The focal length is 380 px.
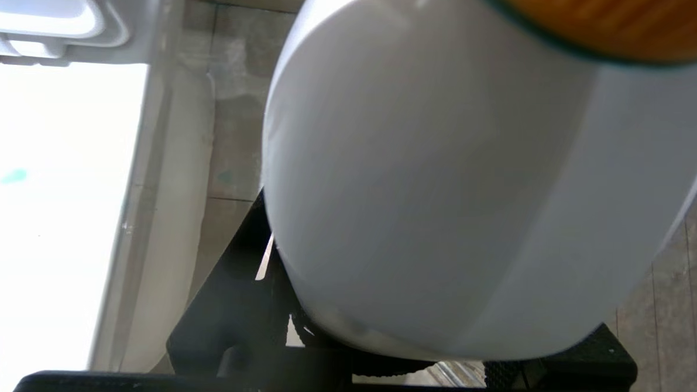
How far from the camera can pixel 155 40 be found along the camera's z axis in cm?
25.5

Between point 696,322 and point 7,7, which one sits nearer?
point 7,7

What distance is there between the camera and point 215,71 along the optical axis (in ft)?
2.342

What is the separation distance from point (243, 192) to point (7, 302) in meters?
0.450

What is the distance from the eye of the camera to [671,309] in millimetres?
687

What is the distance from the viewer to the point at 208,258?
63.8 cm

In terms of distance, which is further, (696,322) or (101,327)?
(696,322)

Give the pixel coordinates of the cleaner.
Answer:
(426, 172)

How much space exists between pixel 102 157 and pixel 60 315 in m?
0.101

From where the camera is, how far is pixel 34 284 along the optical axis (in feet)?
0.742

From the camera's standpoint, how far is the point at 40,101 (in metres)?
0.237

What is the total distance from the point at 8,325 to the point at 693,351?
0.974m

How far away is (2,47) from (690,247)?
101.2cm

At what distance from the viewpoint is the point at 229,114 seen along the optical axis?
2.299ft

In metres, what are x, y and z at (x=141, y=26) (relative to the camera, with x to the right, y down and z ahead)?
(-0.140, -0.116, 0.251)

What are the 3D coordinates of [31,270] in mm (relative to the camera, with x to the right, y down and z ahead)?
(-194, 46, 227)

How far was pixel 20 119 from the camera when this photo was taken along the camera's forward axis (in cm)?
23.4

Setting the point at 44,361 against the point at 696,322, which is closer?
the point at 44,361
